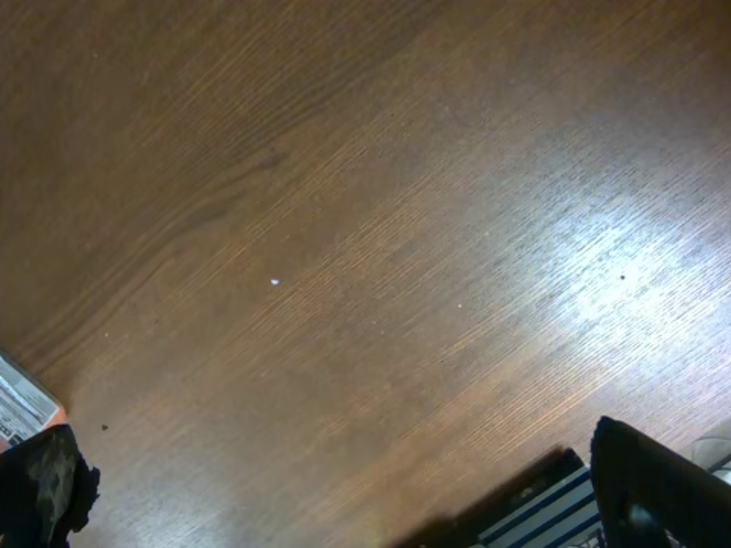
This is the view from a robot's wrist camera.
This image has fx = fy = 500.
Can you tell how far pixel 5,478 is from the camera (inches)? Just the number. 2.6
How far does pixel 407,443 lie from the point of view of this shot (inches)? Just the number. 15.7
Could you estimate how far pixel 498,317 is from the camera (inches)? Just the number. 14.7
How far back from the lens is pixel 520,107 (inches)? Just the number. 13.1
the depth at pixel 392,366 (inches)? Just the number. 14.8
